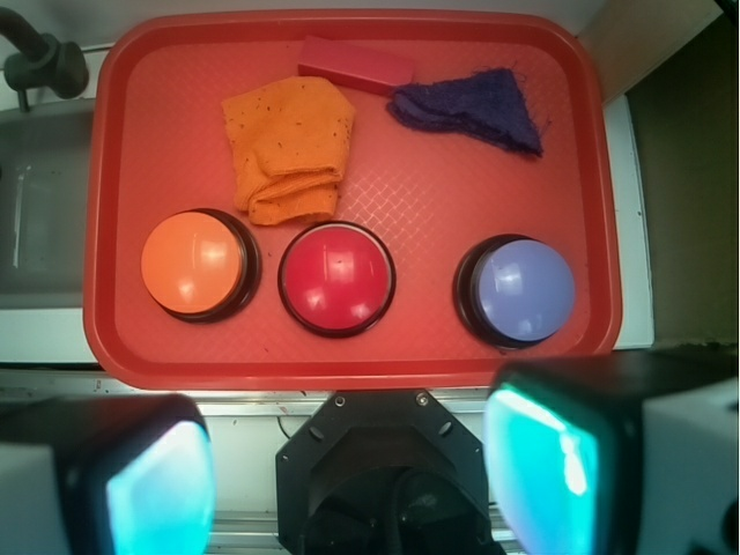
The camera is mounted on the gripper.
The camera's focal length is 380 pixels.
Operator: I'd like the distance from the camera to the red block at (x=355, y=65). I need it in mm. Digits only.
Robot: 299
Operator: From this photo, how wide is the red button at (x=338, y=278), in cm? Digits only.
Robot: 8
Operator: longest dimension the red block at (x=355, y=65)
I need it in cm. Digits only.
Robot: 9
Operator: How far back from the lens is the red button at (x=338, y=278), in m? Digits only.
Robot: 0.27
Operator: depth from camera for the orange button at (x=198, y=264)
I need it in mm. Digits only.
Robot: 271
